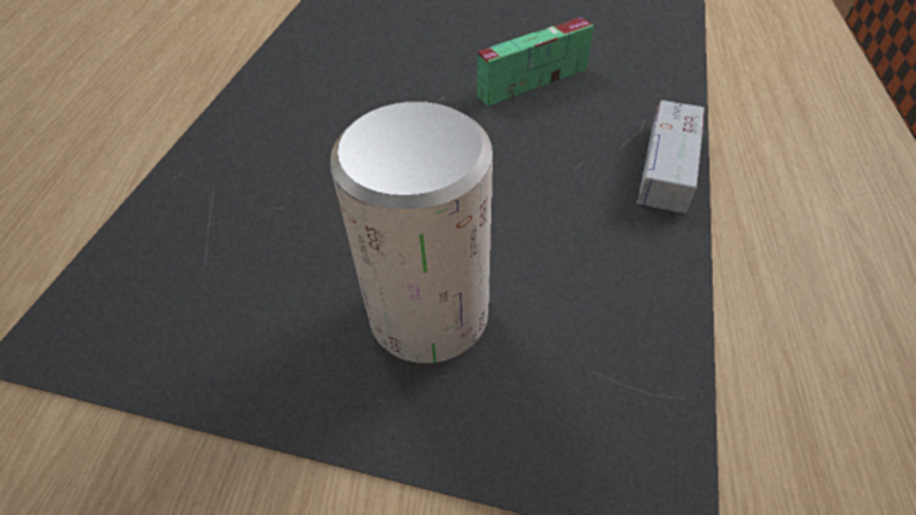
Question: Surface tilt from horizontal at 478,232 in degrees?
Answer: 90 degrees.

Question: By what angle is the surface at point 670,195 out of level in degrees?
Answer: 90 degrees.

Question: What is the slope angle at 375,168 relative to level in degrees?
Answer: 0 degrees.

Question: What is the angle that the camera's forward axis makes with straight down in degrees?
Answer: 40 degrees.

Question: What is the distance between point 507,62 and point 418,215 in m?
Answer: 0.255 meters.

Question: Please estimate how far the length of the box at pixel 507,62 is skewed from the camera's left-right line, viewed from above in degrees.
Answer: 30 degrees.

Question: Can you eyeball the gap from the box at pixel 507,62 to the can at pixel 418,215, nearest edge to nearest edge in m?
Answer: 0.166 meters.

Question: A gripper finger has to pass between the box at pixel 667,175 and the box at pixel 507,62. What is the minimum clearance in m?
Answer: 0.085 meters.

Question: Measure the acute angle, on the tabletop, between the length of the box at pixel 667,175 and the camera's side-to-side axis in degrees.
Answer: 71 degrees.

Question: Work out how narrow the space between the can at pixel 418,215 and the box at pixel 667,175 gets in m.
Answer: 0.126 meters.

